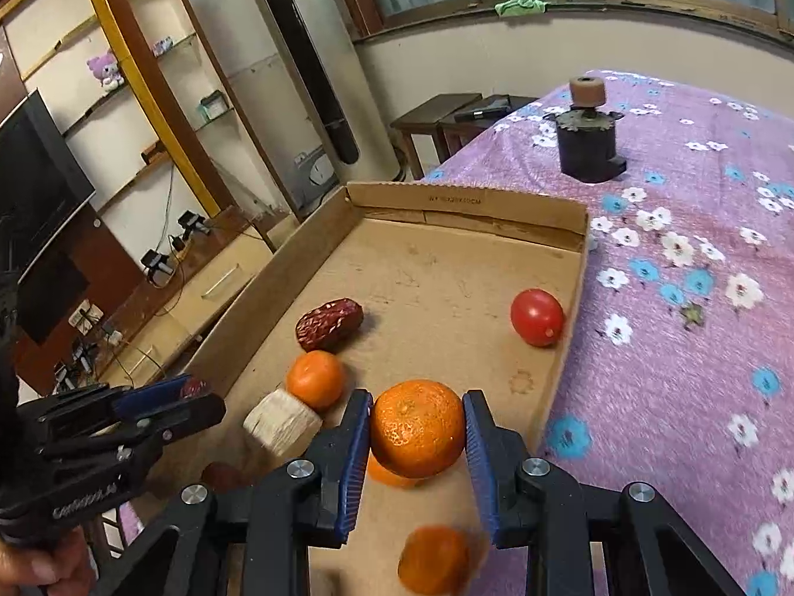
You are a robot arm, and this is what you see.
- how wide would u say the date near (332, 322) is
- 2.6 centimetres
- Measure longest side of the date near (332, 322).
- 4.5 centimetres
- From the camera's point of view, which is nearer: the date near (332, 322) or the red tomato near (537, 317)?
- the red tomato
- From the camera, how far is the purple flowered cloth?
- 19.5 centimetres
